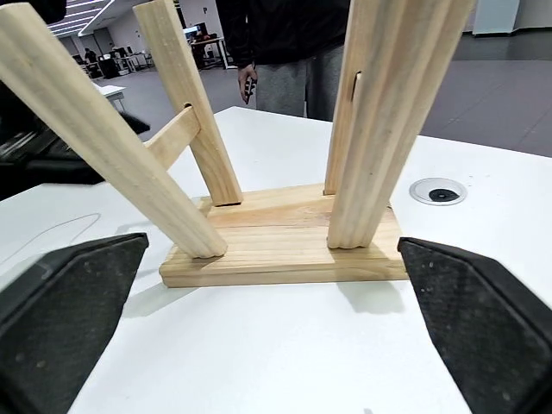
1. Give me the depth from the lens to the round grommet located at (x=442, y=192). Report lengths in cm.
30.8 cm
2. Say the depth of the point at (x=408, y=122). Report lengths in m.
0.149 m
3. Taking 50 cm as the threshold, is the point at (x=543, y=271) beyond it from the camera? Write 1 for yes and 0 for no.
0
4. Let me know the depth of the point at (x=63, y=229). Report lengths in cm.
40.9 cm
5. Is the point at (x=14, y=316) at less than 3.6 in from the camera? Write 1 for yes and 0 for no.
1
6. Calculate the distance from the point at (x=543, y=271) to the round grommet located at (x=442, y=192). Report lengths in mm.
126 mm
